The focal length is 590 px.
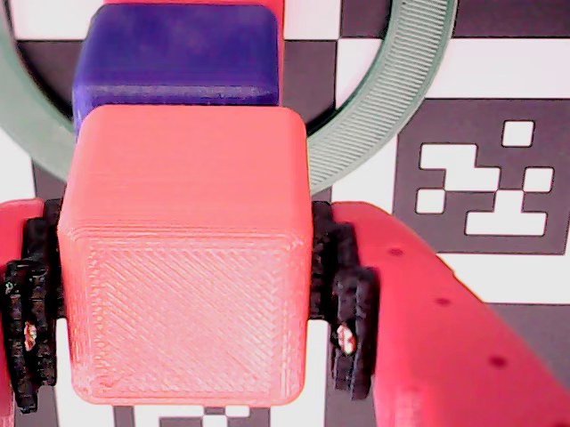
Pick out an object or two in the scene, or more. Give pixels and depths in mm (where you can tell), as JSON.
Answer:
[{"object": "green circle", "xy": [384, 116], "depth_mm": 96}, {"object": "blue cube", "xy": [178, 52]}, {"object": "orange cube", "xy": [187, 258]}]

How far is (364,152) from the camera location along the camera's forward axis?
99mm

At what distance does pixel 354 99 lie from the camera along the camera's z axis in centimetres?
9.5

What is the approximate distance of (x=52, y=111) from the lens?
0.313ft

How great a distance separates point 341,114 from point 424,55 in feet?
0.05

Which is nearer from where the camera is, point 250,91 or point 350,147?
point 250,91

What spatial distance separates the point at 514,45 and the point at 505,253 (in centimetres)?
3.9

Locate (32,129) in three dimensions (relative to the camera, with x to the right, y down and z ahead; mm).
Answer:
(-46, -14, 97)

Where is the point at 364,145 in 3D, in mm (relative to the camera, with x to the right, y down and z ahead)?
(10, -11, 98)

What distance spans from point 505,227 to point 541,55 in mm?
32

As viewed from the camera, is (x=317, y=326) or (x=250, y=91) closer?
(x=250, y=91)

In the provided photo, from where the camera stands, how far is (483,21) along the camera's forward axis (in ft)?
0.30

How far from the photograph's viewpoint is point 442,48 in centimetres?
9.2

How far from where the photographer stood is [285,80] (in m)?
0.10

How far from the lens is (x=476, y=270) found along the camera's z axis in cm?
11.1

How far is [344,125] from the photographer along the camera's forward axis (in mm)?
96
